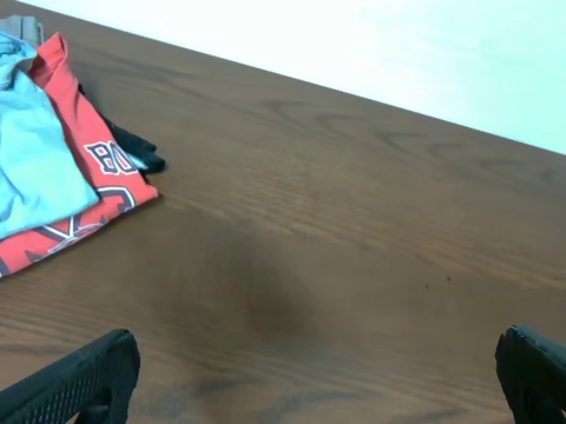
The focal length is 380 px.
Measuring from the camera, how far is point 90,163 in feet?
1.395

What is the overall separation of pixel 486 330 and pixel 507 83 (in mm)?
448

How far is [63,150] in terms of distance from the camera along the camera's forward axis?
38.2 cm

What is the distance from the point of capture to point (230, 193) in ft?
1.687

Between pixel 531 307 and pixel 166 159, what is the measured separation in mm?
533

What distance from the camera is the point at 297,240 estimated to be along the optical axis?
0.488m

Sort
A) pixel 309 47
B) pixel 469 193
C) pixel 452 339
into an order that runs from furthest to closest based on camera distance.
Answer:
pixel 309 47 → pixel 469 193 → pixel 452 339

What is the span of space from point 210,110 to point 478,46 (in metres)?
0.452

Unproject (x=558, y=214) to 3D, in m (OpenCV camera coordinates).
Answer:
(0.478, 0.005, 0.619)

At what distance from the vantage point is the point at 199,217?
0.483 m

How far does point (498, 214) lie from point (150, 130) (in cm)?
54.8

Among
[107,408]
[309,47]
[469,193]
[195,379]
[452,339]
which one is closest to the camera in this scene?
[107,408]

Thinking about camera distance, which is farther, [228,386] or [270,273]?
[270,273]

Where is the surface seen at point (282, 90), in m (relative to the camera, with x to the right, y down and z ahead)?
(0.000, -0.214, 0.674)

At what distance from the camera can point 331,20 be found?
0.616 meters

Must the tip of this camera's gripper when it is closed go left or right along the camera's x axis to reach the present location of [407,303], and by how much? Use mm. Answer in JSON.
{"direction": "right", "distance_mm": 146}

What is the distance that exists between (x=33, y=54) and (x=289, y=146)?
325 mm

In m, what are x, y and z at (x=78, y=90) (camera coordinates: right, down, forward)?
(-0.242, -0.145, 0.478)

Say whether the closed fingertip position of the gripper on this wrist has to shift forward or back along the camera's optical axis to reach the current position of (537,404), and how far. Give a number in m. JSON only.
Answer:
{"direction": "back", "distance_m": 0.017}

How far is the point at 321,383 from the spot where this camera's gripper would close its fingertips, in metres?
0.326

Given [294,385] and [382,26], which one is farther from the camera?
[382,26]

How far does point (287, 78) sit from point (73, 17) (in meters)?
0.375

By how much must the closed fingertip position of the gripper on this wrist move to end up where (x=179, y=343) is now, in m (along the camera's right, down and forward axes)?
(-0.109, 0.096, 0.293)

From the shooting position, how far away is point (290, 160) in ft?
1.878

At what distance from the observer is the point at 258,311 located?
1.385ft

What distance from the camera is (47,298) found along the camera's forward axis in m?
0.394

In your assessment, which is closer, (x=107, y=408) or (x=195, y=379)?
(x=107, y=408)
